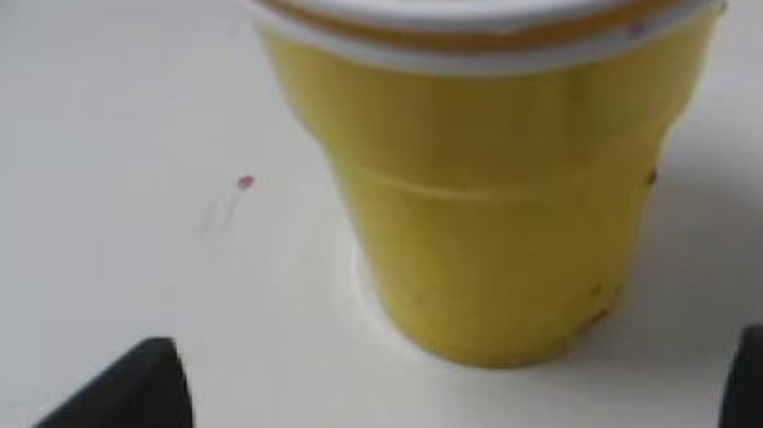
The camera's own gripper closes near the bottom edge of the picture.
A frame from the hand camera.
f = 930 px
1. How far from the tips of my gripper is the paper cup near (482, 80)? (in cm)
4.6 cm.
